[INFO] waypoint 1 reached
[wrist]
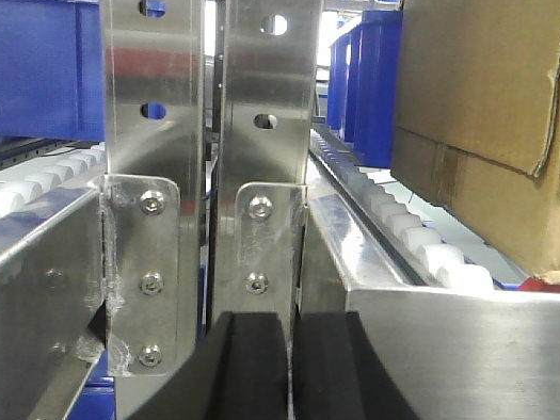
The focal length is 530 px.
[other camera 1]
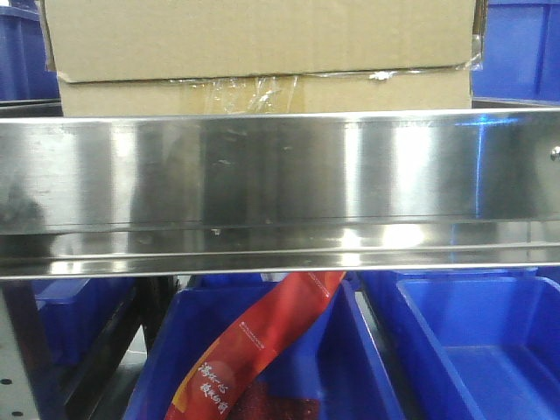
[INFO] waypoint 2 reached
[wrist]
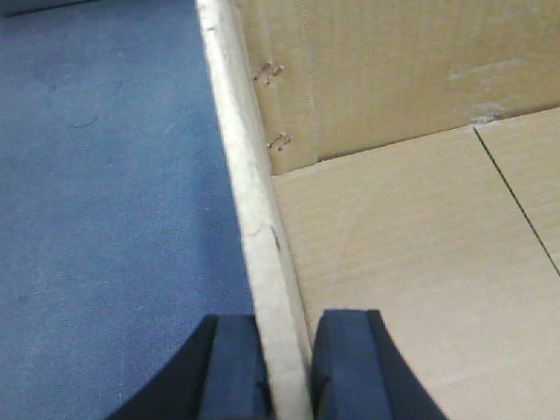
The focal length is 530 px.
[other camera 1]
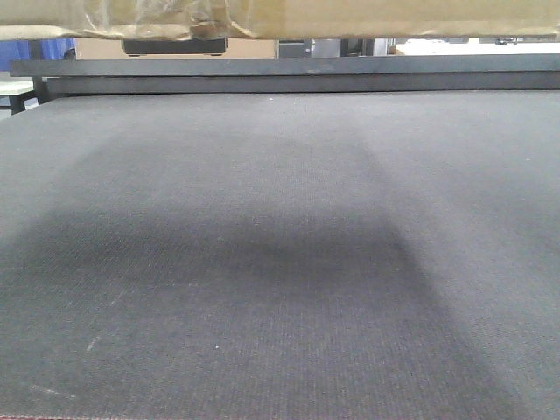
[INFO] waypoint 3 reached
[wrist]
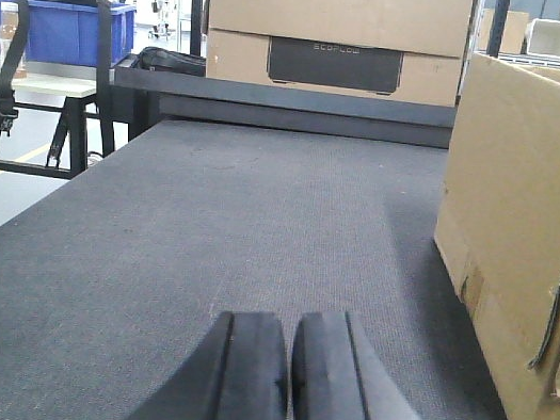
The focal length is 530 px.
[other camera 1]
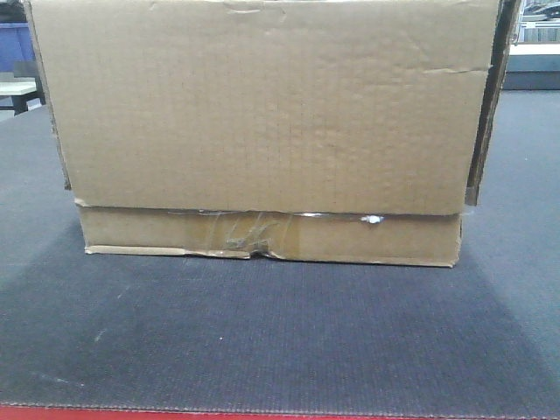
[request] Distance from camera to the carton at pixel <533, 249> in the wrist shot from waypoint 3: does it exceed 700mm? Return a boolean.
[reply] False
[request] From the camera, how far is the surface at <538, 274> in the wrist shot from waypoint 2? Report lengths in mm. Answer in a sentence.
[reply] Along the camera's viewing axis, the surface at <538, 274> in the wrist shot from waypoint 2 is 297mm out.
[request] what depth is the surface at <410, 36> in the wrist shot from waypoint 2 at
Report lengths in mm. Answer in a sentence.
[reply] The camera depth at the surface at <410, 36> in the wrist shot from waypoint 2 is 271mm.
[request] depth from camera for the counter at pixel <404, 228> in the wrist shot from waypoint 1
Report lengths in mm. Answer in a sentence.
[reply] The counter at pixel <404, 228> in the wrist shot from waypoint 1 lies at roughly 348mm from the camera.
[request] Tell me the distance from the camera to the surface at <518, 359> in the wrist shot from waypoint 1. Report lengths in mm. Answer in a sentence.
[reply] The distance between the lens and the surface at <518, 359> in the wrist shot from waypoint 1 is 182mm.
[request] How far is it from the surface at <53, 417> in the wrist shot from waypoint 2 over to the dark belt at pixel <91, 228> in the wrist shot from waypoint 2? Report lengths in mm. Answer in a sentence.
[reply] The distance separating the surface at <53, 417> in the wrist shot from waypoint 2 and the dark belt at pixel <91, 228> in the wrist shot from waypoint 2 is roughly 186mm.
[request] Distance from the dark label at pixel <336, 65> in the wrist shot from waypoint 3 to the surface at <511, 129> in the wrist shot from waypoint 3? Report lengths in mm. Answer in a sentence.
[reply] As the crow flies, the surface at <511, 129> in the wrist shot from waypoint 3 to the dark label at pixel <336, 65> in the wrist shot from waypoint 3 is 616mm.
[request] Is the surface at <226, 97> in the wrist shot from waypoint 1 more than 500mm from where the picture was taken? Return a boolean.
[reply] False
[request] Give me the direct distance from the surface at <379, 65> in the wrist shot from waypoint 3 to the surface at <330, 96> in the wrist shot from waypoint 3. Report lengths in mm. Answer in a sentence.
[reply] In the real scene, the surface at <379, 65> in the wrist shot from waypoint 3 and the surface at <330, 96> in the wrist shot from waypoint 3 are separated by 104mm, point to point.
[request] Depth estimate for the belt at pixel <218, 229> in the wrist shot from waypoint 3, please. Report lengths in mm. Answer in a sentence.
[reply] The belt at pixel <218, 229> in the wrist shot from waypoint 3 has a depth from the camera of 542mm.
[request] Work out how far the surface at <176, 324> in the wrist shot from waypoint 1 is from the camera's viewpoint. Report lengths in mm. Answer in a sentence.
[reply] The depth of the surface at <176, 324> in the wrist shot from waypoint 1 is 309mm.
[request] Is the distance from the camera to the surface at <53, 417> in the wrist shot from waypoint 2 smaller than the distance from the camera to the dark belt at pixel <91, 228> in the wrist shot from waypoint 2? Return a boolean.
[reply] True
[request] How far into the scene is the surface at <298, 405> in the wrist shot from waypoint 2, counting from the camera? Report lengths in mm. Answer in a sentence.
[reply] The estimated depth of the surface at <298, 405> in the wrist shot from waypoint 2 from the camera is 88mm.
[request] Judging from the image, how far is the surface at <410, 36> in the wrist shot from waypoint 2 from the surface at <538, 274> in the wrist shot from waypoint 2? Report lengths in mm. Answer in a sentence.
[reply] The segment joining the surface at <410, 36> in the wrist shot from waypoint 2 and the surface at <538, 274> in the wrist shot from waypoint 2 has a length of 150mm.
